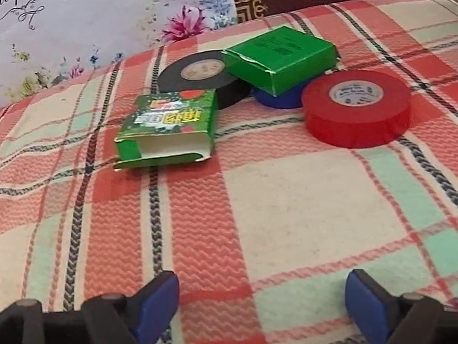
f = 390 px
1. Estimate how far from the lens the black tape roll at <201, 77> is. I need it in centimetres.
I'd say 28.2 centimetres.
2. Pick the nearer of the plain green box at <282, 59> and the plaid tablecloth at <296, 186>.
The plaid tablecloth, I think.
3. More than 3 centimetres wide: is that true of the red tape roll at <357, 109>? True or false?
True
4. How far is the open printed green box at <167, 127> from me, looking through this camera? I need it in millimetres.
Maybe 226 millimetres.
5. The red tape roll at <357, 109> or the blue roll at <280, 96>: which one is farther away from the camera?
The blue roll is further.
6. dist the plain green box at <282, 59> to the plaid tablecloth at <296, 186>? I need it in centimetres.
I get 9.5 centimetres.
